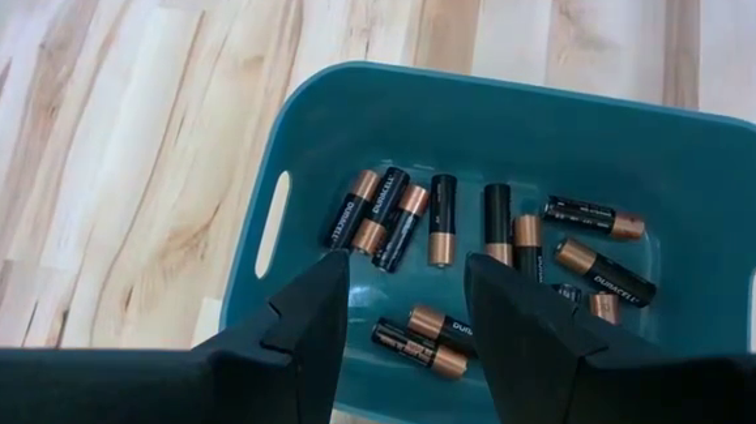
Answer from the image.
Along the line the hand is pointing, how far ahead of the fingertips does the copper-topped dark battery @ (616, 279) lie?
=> 8.8 cm
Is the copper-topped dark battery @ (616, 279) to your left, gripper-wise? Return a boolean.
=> False
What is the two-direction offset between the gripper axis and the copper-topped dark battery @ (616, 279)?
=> Right: 11.2 cm and down: 5.3 cm
